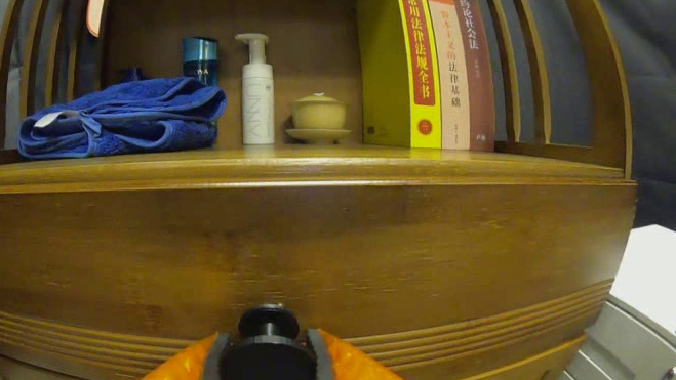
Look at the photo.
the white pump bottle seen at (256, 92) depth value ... 44 cm
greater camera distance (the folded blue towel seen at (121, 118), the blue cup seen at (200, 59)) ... the blue cup
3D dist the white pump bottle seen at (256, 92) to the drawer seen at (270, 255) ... 37 cm
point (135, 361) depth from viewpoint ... 13 cm
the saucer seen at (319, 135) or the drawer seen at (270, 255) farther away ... the saucer
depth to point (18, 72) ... 22 cm
